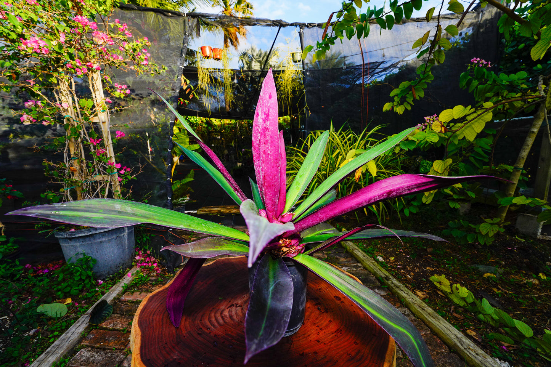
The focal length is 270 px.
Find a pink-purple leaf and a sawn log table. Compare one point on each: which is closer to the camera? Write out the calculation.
Pink-purple leaf: at (380, 195), depth ~ 42.6 cm
Sawn log table: at (226, 327), depth ~ 56.0 cm
Compare the depths: 42.6 < 56.0
Closer to the camera: pink-purple leaf
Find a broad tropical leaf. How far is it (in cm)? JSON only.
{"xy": [125, 215], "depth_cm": 39.5}
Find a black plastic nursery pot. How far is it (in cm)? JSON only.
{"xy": [296, 293], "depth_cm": 50.0}
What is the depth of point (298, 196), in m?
0.579
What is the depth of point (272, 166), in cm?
48.7
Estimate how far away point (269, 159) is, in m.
0.488
